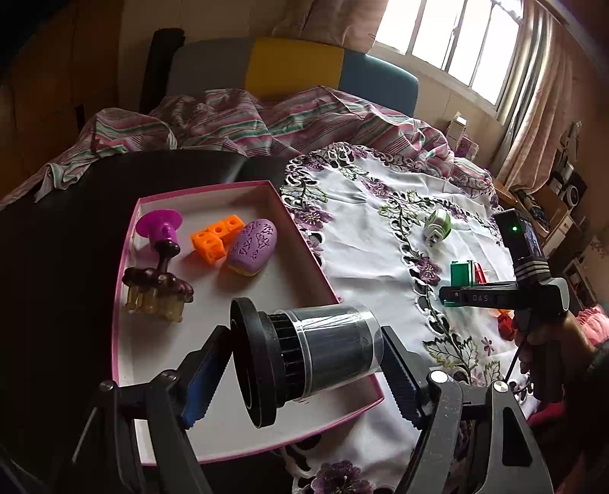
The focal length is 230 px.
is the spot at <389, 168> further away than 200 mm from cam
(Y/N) Y
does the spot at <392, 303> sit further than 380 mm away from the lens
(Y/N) N
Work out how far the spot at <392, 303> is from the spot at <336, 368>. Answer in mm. 185
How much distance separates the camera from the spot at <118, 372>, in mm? 122
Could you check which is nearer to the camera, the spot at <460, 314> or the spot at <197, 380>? spot at <197, 380>
